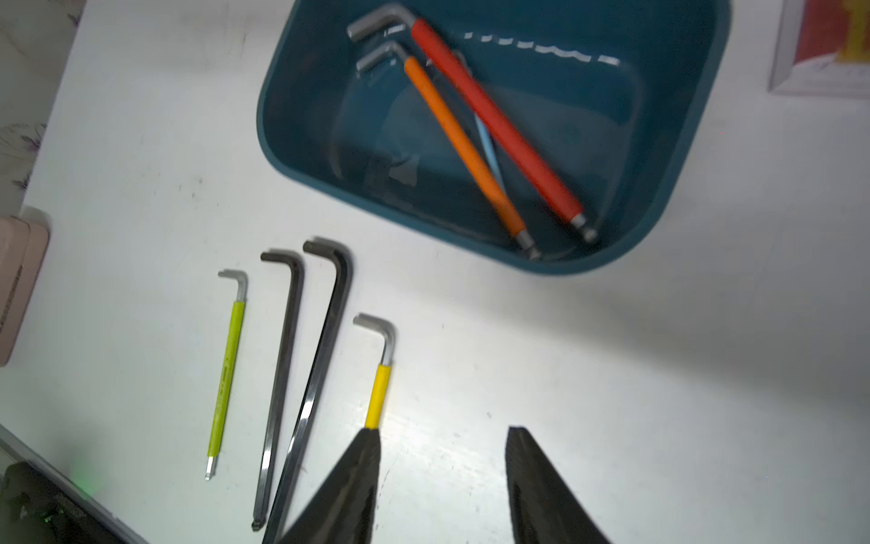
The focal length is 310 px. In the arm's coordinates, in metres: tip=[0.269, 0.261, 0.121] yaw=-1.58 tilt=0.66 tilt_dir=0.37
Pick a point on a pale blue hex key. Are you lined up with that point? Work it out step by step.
Pale blue hex key: pixel (485, 137)
Spot straight below the gripper: (483, 376)
Gap right in the image ~ 0.004 m
Gap up in the image ~ 0.159 m
Image right, in the arm's axes = (cos(yaw), sin(yaw)) = (cos(-1.58), sin(-1.58)) = (-0.009, -1.000)
Image up, in the arm's axes = (-sin(yaw), cos(yaw)) = (1.000, -0.009)
Move = gap right * image right + gap up * image up = 0.004 * (-0.009, -1.000) + 0.159 * (1.000, -0.009) = (0.159, -0.005) m
Target = tip + move = (0.269, 0.261) + (0.159, -0.005) = (0.428, 0.256) m
Distance to move = sqrt(0.159**2 + (-0.005)**2) = 0.159 m
Lined up (within 0.02 m)? 0.159 >= 0.02, so no
